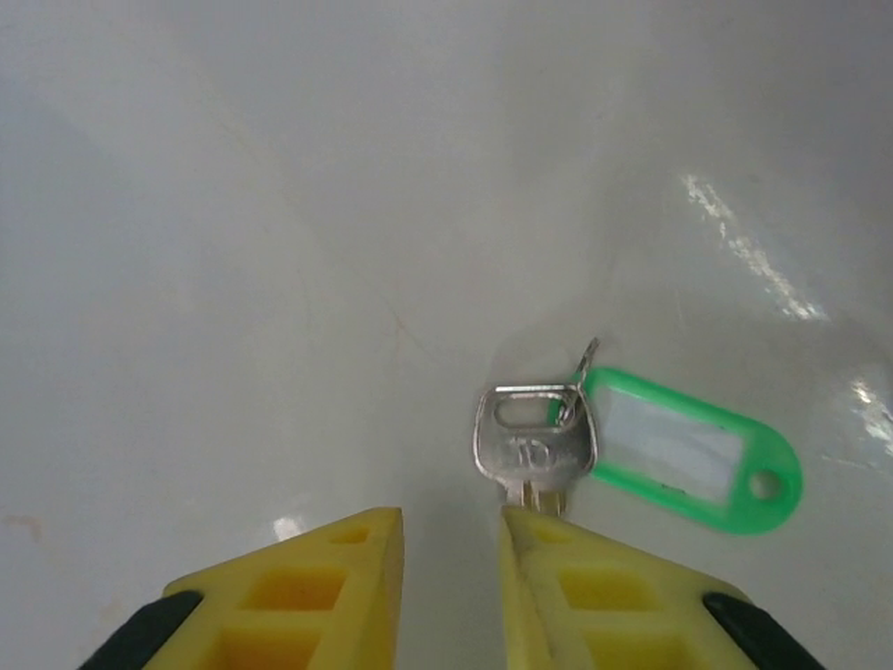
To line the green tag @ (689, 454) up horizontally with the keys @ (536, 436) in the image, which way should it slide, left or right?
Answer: left
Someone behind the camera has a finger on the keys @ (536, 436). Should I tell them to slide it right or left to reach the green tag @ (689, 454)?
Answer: right
